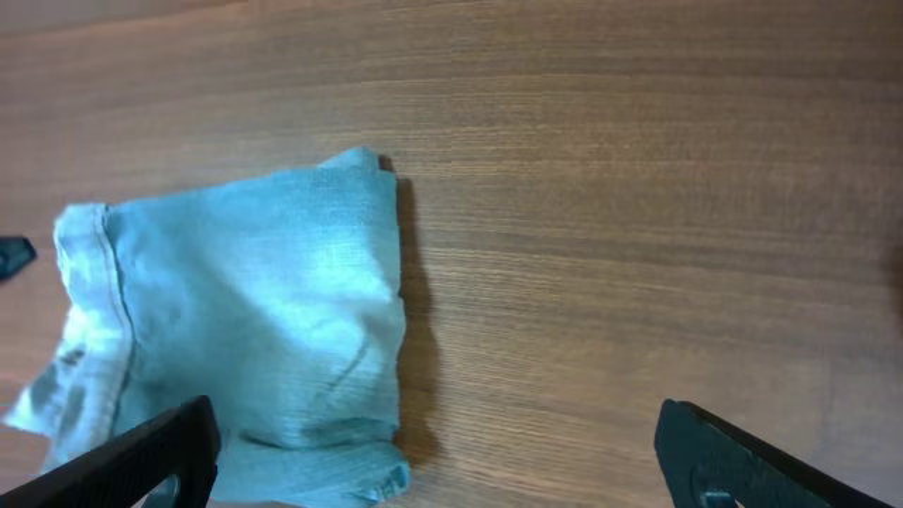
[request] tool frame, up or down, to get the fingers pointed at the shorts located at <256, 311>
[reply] Down
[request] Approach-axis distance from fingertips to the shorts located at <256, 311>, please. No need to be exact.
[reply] Around 20 cm
